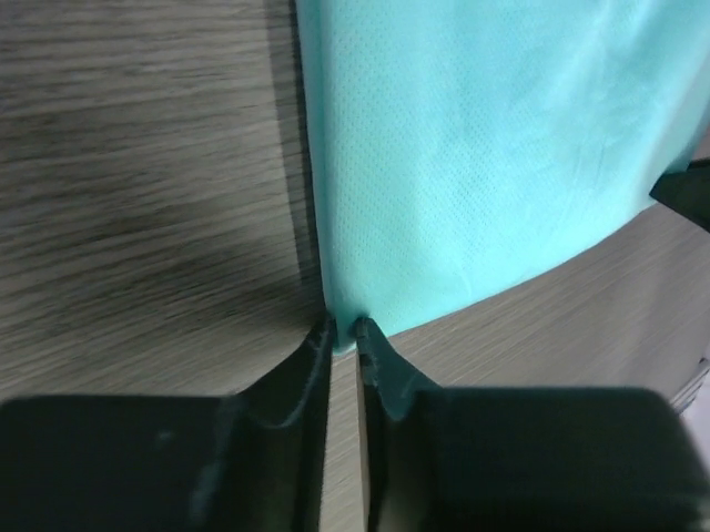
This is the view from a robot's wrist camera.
### For alignment with the teal cloth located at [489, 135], what lateral step should the arm take? [m]
0.050 right

### Along the gripper's pointing direction, would the teal cloth lie beyond a 0.03 m advance? Write 1 for yes and 0 for no.
1

